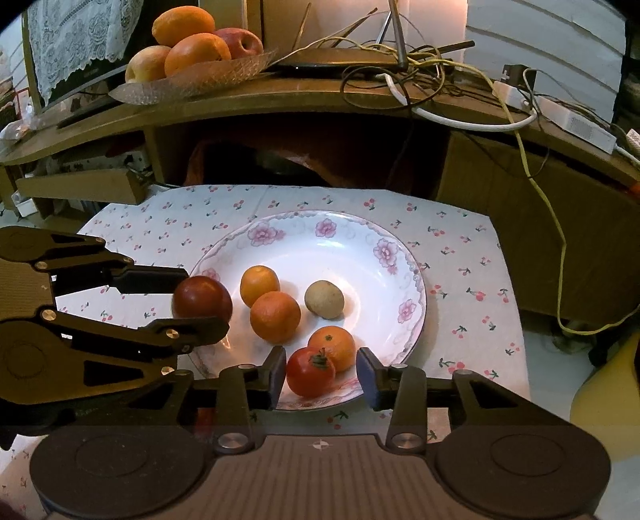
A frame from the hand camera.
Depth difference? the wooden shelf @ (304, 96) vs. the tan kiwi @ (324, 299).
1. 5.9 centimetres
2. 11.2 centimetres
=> 1. 5.9 centimetres
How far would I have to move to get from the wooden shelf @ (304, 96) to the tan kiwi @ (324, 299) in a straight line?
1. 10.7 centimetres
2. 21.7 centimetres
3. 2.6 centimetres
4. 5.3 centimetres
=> 2. 21.7 centimetres
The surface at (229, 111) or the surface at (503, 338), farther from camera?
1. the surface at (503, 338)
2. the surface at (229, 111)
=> 2. the surface at (229, 111)
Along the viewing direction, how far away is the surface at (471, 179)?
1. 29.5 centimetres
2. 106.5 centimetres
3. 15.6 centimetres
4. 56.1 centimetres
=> 1. 29.5 centimetres
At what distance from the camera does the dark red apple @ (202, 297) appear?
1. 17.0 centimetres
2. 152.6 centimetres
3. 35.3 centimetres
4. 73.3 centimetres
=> 1. 17.0 centimetres
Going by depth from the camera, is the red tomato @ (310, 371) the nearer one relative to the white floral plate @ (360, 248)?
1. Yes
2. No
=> 1. Yes
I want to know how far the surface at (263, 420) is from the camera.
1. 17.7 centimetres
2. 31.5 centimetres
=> 1. 17.7 centimetres
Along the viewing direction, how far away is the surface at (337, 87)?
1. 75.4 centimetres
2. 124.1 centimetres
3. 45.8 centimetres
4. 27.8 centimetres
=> 4. 27.8 centimetres
